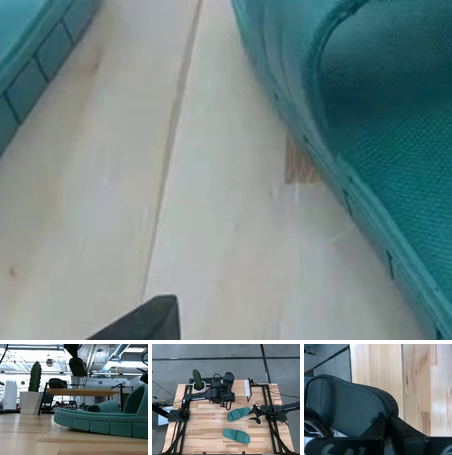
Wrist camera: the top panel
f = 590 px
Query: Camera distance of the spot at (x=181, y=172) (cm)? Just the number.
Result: 22.0
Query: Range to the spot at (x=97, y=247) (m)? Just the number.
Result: 0.206
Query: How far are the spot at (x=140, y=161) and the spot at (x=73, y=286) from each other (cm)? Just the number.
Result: 5.5
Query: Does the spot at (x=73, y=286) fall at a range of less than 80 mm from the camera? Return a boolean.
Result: False
